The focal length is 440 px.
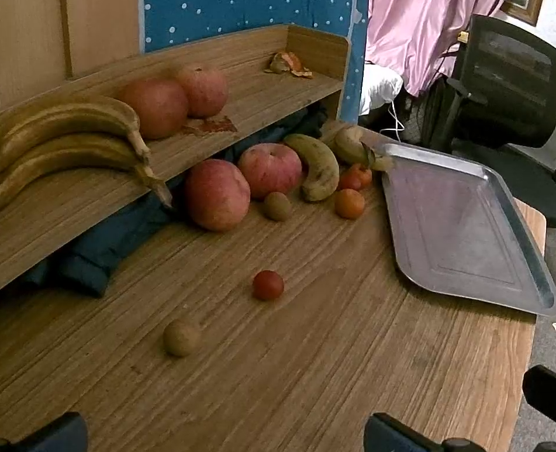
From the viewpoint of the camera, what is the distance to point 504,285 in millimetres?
426

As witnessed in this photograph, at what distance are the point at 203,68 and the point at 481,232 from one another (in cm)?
37.4

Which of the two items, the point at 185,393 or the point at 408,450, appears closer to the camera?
the point at 408,450

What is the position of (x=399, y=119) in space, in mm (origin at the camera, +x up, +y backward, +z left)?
(611, -2324, -681)

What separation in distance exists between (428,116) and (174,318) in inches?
89.45

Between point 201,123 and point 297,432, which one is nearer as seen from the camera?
point 297,432

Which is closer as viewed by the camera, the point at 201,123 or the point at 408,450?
the point at 408,450

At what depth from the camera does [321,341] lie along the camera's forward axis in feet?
1.09

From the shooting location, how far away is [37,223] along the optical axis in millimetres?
296

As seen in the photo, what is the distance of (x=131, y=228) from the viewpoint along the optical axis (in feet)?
1.15

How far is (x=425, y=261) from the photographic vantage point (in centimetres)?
43.1

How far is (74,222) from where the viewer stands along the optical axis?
305mm

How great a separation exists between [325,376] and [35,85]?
0.36 metres

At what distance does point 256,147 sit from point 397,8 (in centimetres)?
222.2

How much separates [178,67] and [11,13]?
0.19 meters

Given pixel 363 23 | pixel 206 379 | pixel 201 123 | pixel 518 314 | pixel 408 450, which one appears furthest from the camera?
pixel 363 23

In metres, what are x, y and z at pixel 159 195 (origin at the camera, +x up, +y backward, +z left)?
(0.027, -0.343, 0.094)

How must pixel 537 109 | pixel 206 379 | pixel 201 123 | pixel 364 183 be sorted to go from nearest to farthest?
1. pixel 206 379
2. pixel 201 123
3. pixel 364 183
4. pixel 537 109

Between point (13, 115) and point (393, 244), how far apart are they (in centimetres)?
37.1

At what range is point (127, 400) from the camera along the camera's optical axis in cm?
26.4

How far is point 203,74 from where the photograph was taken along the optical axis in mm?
443

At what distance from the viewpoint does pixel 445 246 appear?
0.46 metres

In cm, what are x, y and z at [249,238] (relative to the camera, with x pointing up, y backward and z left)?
(-1.2, -42.1, 2.8)
